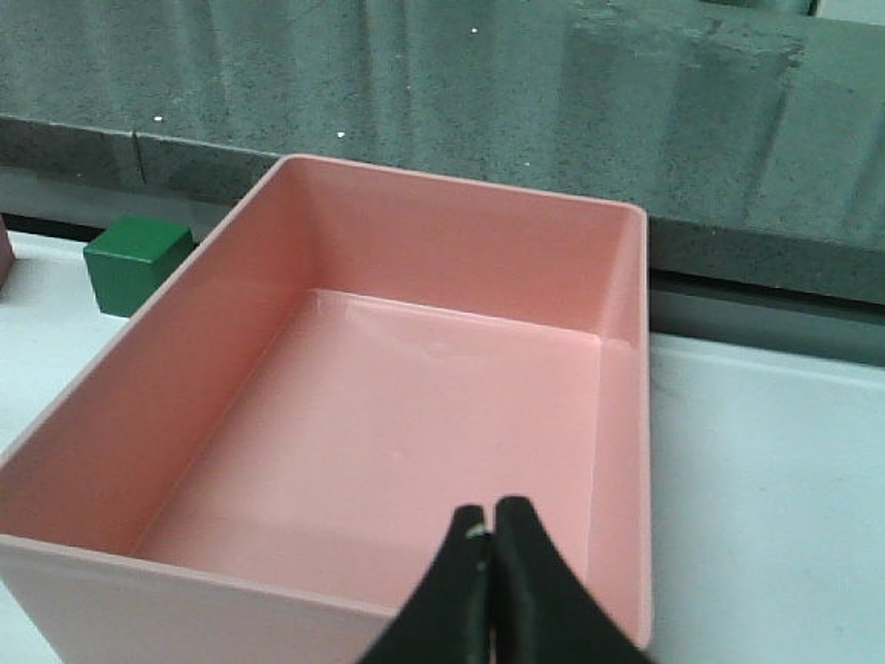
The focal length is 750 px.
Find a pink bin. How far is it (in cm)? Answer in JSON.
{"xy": [356, 446], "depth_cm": 43.2}
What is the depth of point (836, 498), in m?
0.44
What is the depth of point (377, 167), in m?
0.49
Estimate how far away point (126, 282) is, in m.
0.50
